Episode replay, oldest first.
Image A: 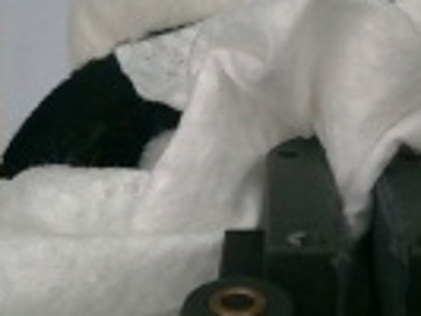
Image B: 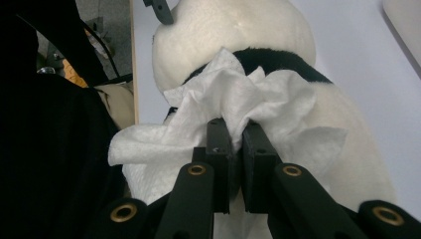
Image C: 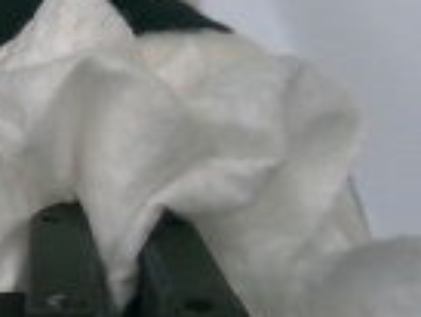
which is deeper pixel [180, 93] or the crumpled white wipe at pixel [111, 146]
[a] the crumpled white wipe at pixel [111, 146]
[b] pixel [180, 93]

[b] pixel [180, 93]

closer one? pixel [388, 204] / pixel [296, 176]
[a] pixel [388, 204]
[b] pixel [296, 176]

[b] pixel [296, 176]

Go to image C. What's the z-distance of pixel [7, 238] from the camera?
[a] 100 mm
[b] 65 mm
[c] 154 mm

[a] 100 mm

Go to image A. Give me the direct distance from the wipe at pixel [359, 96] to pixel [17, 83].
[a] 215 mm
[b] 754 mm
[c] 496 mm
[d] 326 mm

[a] 215 mm

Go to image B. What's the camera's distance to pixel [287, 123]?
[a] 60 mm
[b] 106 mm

[b] 106 mm

